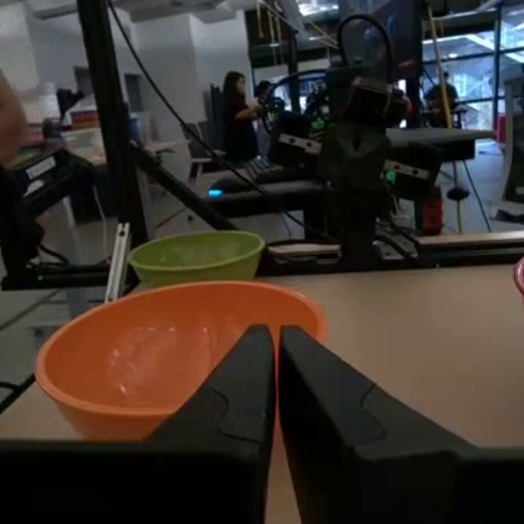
If a pan meant to centre the orange bowl seen at [108, 350] went the wrong way, which edge of the view would the orange bowl seen at [108, 350] drift toward, right or left? Answer: left
In a per-half count of items, which half's total, right or left, does the orange bowl seen at [108, 350] add to? Answer: left
